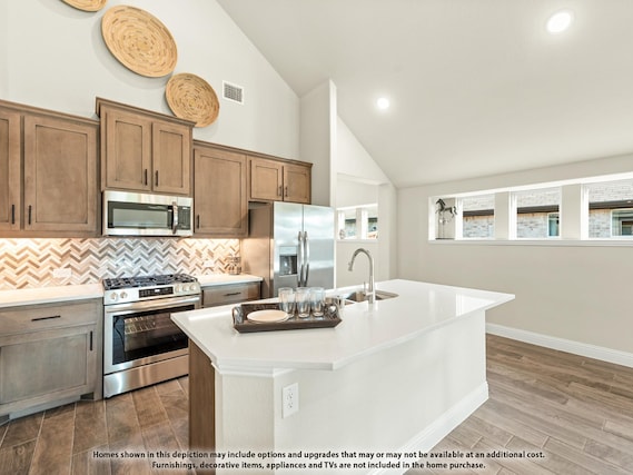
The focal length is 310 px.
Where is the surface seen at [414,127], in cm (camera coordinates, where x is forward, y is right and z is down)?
(392, 125, -140)

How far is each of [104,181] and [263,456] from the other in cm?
254

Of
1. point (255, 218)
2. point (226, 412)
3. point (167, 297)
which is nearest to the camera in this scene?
point (226, 412)

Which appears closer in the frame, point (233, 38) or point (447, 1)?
point (447, 1)

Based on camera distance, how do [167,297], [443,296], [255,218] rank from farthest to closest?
[255,218] → [167,297] → [443,296]

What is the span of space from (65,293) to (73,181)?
2.99 feet

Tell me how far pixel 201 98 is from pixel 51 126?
1.51 meters

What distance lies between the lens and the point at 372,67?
11.4ft

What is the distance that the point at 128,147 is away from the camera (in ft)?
9.09

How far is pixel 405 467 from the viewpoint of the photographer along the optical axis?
69.4 inches

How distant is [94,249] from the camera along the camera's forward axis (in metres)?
2.96

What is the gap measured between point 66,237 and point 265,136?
2.45 m

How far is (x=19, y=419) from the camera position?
225 cm

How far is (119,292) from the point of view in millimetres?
2525

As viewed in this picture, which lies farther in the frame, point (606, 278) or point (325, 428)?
point (606, 278)

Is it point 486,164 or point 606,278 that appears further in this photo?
point 486,164

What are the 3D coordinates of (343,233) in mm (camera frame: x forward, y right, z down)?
(6749, 585, -99)

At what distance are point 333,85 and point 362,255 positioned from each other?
3141 mm

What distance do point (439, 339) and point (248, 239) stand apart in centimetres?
239

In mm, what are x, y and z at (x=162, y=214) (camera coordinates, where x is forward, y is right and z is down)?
(2933, -1453, -222)

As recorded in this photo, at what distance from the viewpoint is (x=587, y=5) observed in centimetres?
220

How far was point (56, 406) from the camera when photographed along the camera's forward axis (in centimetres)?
240

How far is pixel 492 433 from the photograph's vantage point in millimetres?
2101
